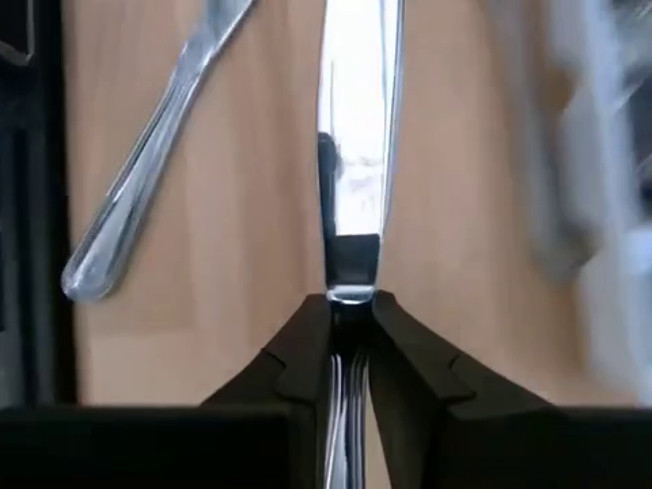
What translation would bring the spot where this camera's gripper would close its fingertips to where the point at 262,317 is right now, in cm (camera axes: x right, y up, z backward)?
(-3.1, -1.1, -6.7)

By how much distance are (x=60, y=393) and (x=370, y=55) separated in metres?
0.175

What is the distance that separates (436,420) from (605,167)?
5.00 inches

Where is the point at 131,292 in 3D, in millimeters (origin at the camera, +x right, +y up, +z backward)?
(-81, -20, -178)

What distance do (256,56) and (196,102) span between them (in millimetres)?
31

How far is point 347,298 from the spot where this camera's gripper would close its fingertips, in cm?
0.9

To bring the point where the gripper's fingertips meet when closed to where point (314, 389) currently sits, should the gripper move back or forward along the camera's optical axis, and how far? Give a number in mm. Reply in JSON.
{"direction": "back", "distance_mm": 48}

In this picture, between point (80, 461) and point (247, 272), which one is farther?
point (247, 272)

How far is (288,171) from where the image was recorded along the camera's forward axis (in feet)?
0.588

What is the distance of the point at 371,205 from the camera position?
104mm

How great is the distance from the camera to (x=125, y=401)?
17.6cm

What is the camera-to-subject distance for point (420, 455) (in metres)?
0.069

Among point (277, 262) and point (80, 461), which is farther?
point (277, 262)

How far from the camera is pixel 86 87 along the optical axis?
0.182 meters

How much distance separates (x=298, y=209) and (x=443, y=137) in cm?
6.5

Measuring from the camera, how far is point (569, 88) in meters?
0.178

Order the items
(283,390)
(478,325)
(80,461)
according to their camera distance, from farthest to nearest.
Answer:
1. (478,325)
2. (283,390)
3. (80,461)

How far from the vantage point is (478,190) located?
179mm

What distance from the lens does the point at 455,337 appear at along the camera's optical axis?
0.176 m

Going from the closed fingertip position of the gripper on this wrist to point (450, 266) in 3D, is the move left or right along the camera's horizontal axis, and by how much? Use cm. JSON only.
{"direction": "right", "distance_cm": 4.4}

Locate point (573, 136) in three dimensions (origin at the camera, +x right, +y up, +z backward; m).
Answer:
(0.094, 0.041, -0.171)

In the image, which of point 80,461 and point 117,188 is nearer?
point 80,461

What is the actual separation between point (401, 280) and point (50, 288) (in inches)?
5.67

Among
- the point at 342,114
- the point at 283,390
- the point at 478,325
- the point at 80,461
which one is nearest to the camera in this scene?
the point at 80,461

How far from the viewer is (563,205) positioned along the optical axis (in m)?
0.176

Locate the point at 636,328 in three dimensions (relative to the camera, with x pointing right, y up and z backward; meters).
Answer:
(0.119, -0.032, -0.174)
